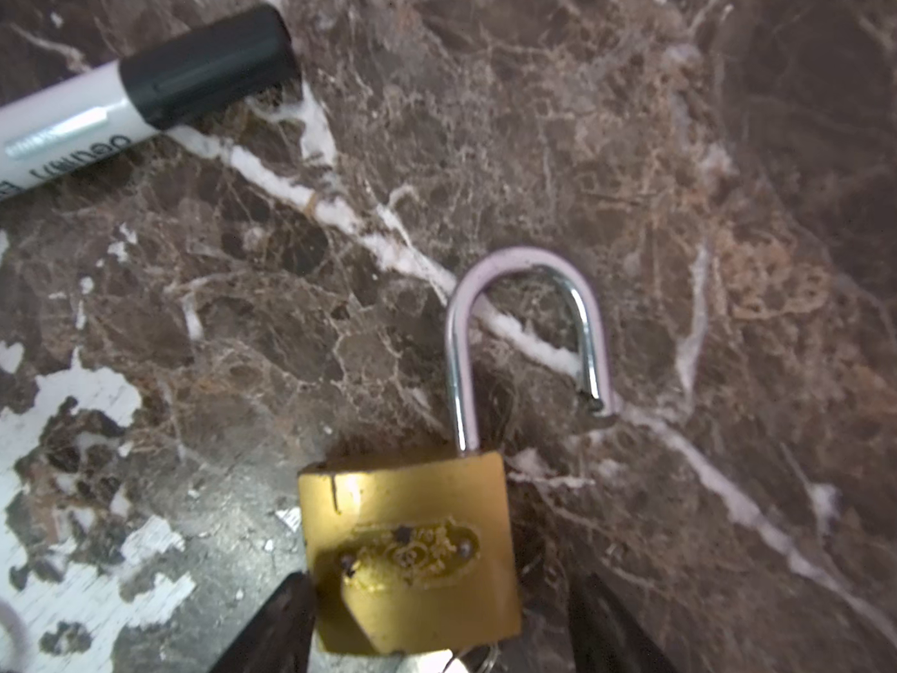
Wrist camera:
With a dark bar growing down from the image's top, would the brass padlock stay uncovered longer than the steel shackle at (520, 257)?
Yes
If a loop walks image rows from top to bottom, which of the steel shackle or the brass padlock does it hit first?
The steel shackle
